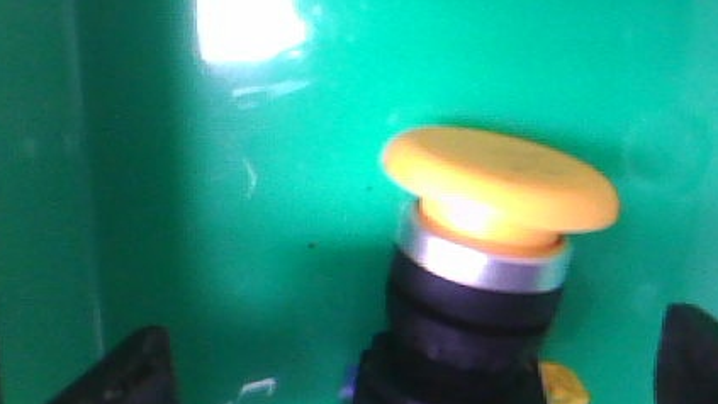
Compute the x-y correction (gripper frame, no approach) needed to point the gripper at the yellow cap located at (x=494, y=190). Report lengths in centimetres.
right: 1.0, then up: 2.4
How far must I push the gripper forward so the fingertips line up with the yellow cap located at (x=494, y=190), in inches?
0.4
